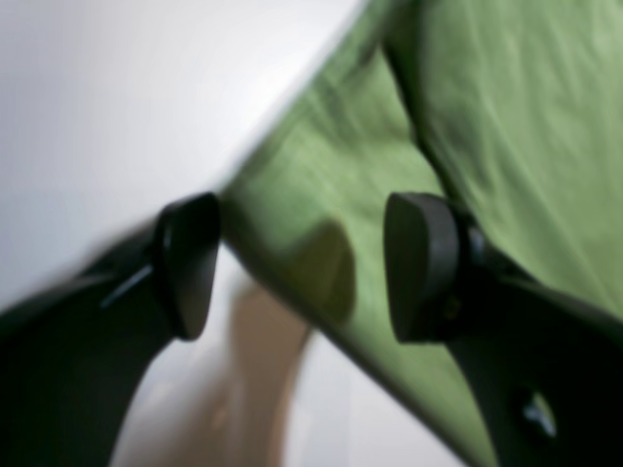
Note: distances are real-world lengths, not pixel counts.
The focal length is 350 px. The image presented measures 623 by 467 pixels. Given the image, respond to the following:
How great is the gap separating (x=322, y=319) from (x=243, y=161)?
67 mm

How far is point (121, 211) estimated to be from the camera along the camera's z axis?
4.25 inches

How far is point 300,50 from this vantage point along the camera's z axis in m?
0.13

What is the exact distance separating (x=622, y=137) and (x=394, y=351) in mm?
200

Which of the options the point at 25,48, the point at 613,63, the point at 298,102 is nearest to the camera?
the point at 25,48

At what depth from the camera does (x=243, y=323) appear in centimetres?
12.6

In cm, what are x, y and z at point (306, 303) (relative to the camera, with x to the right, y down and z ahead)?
(-0.2, 2.7, 13.5)

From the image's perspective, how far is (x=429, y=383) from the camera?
0.16m

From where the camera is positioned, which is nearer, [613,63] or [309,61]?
[309,61]

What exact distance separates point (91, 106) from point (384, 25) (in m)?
0.12

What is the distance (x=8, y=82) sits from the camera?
96 millimetres

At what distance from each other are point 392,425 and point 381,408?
0.035 ft

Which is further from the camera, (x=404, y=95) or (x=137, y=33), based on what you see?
(x=404, y=95)

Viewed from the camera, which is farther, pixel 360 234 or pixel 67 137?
pixel 360 234

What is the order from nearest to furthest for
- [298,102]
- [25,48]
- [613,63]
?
[25,48], [298,102], [613,63]

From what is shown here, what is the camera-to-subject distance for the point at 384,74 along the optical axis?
136 millimetres

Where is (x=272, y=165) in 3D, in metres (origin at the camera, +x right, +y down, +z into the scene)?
(-0.014, -0.025, 0.127)

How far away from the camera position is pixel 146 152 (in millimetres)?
111

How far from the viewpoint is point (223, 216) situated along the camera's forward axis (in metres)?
0.12

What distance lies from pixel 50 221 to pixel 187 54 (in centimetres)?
6.7

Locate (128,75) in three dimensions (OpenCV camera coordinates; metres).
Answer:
(-0.057, -0.049, 0.108)

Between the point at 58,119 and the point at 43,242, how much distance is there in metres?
0.04

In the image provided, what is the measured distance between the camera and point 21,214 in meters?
0.10
